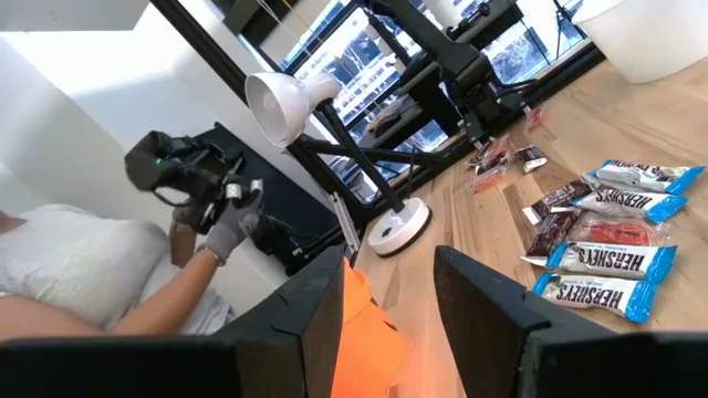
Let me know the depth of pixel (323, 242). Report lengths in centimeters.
107.3 cm

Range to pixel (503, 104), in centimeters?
69.3 cm

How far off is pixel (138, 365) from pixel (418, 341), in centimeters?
40.5 cm

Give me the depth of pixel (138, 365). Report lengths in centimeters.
3.7 cm

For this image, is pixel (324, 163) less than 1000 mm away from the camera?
yes

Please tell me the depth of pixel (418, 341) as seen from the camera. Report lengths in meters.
0.405 m

